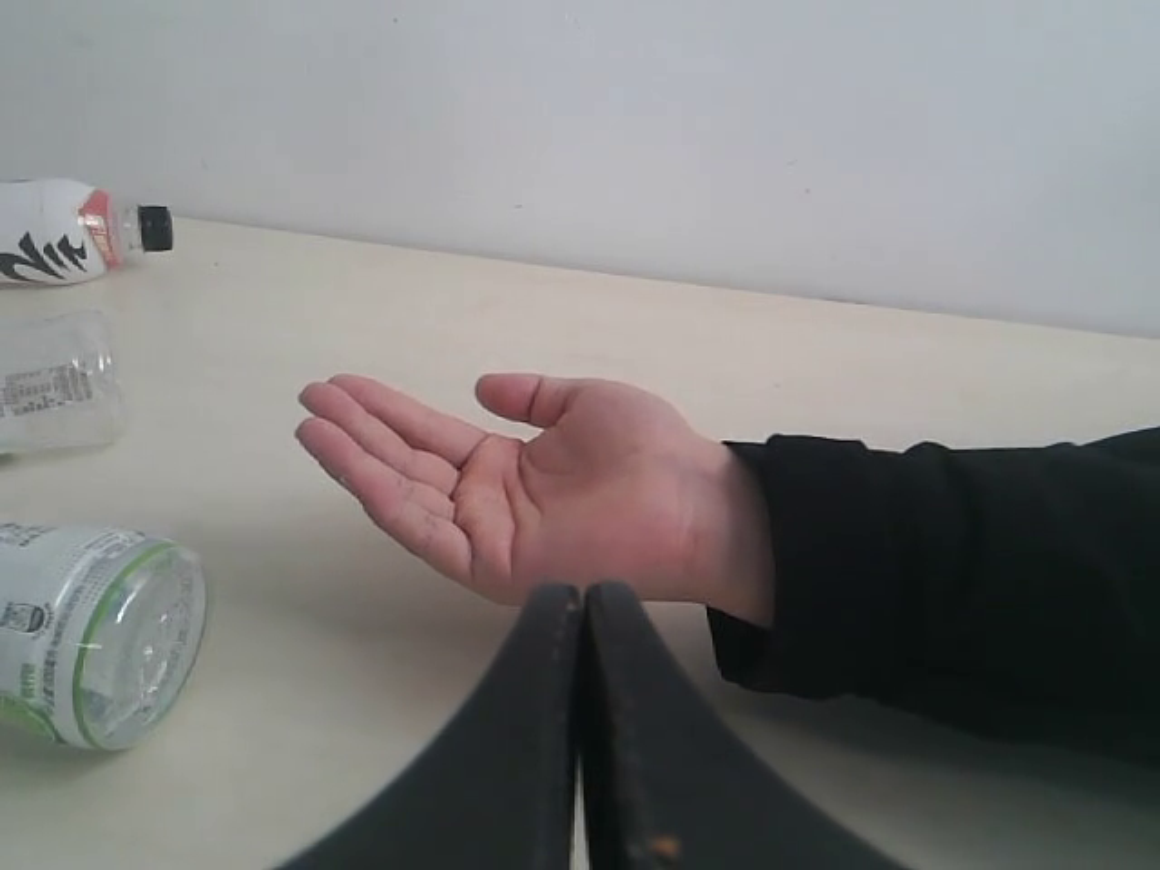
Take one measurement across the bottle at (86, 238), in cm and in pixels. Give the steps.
Physical size ≈ 6.3 cm
Edges: (86, 185), (86, 280)
Apparent size = 280 - 185 = 95 px
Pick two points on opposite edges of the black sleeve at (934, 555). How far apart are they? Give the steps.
Physical size ≈ 8.5 cm
Edges: (934, 444), (934, 715)
Apparent size = 715 - 444 = 271 px
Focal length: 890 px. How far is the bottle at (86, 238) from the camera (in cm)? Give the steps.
Depth = focal length × physical size / apparent size = 890 × 6.3 / 95 = 59.0 cm
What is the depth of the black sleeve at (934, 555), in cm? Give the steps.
Depth = focal length × physical size / apparent size = 890 × 8.5 / 271 = 27.9 cm
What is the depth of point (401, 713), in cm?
33.3
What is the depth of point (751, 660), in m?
0.296
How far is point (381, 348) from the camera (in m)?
0.569
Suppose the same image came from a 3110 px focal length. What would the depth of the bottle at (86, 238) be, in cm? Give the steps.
Depth = focal length × physical size / apparent size = 3110 × 6.3 / 95 = 206.2 cm
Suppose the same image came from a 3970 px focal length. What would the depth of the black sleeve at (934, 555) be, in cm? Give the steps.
Depth = focal length × physical size / apparent size = 3970 × 8.5 / 271 = 124.5 cm
